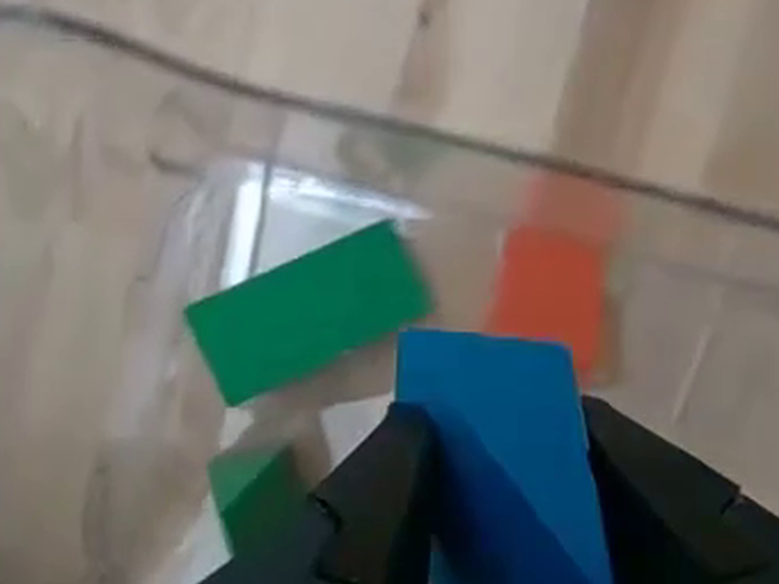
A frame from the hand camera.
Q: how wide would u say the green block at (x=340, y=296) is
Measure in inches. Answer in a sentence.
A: The estimated width of the green block at (x=340, y=296) is 1.2 inches.
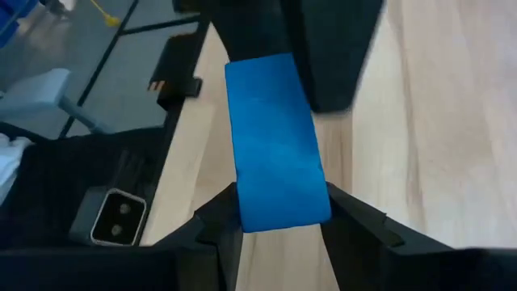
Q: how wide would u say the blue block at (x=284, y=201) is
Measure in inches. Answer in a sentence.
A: The estimated width of the blue block at (x=284, y=201) is 1.1 inches.
